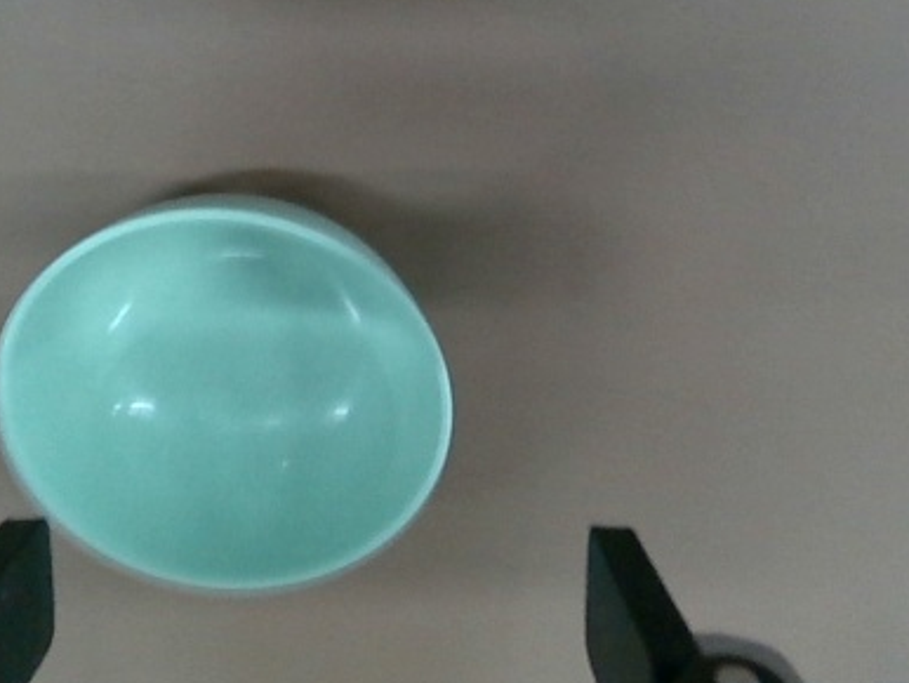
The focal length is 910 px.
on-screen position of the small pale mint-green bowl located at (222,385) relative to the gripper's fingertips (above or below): above
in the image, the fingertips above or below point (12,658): above
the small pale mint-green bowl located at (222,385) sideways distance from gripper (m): left 0.045
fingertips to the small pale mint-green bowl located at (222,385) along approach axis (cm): 15.2
